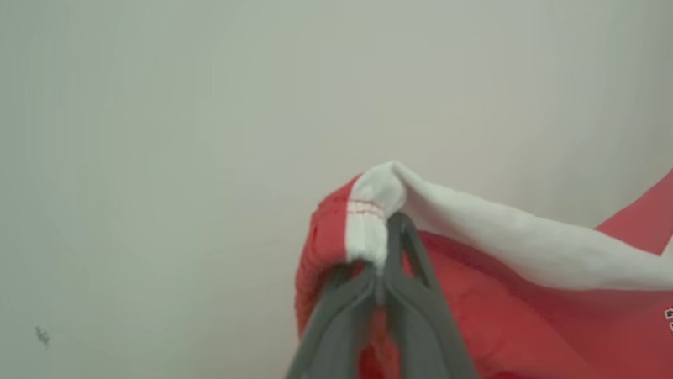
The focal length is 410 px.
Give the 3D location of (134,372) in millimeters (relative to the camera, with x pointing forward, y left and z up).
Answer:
(231, 114, -103)

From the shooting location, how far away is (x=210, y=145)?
0.755 feet

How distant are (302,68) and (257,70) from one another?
0.085ft

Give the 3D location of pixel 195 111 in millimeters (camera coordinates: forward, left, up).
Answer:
(220, 73, 40)

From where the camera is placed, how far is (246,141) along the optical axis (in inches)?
9.37

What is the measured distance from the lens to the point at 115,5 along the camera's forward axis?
0.20m

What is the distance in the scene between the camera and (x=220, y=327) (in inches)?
10.25

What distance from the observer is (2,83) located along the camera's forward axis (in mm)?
190

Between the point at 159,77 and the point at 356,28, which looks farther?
the point at 356,28

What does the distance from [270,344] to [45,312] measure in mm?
135

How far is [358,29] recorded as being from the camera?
249 millimetres

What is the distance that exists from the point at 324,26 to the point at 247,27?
0.147 feet

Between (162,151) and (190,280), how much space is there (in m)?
0.08

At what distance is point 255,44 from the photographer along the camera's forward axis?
0.22 meters

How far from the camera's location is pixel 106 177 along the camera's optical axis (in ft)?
0.70

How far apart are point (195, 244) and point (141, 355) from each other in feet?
0.22

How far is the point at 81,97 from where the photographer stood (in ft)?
0.65

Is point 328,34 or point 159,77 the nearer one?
point 159,77

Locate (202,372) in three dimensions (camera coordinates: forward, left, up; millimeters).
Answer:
(254, 83, -114)

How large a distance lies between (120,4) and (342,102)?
122 millimetres
